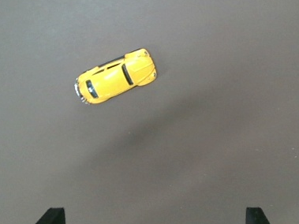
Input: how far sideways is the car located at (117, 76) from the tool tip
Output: Left: 65 mm
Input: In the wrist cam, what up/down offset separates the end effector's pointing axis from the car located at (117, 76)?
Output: Up: 70 mm
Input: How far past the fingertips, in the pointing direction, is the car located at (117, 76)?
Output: 234 mm
